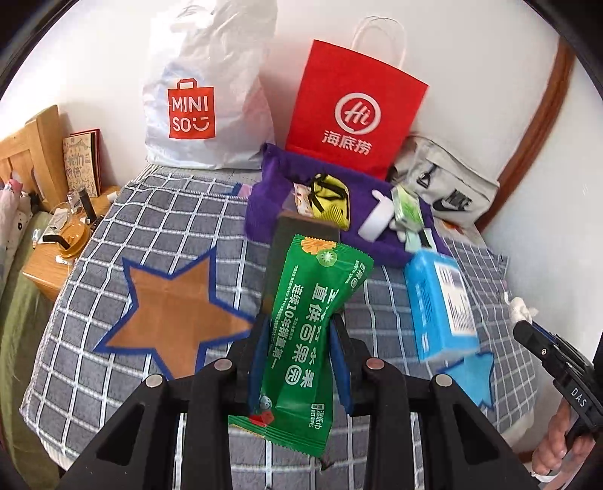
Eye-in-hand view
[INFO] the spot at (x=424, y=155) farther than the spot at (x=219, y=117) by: 143 millimeters
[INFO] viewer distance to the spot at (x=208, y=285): 256 millimeters
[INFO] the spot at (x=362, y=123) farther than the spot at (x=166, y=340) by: 162 millimeters
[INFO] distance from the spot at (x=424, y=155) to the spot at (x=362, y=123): 175 millimeters
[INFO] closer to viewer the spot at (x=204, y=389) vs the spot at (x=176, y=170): the spot at (x=204, y=389)
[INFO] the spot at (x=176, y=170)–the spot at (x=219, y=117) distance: 139 millimeters
